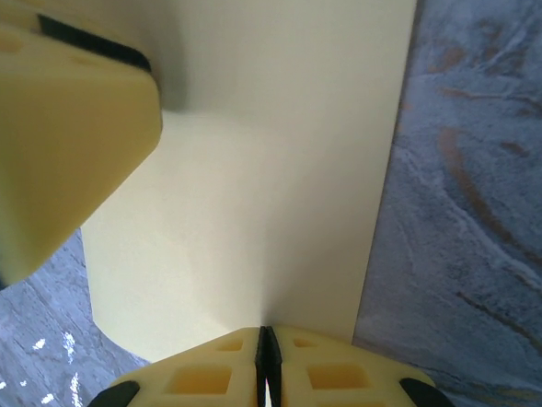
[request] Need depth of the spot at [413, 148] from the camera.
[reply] 6.1 centimeters
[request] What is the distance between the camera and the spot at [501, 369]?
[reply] 6.5 centimeters
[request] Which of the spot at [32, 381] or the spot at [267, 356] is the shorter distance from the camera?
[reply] the spot at [267, 356]
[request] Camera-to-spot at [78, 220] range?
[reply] 6.1 centimeters
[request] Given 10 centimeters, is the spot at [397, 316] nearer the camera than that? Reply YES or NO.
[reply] YES
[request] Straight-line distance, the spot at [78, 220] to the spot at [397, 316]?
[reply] 6.3 centimeters
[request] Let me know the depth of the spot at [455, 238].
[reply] 6.2 centimeters
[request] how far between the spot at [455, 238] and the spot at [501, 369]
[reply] 2.7 centimeters
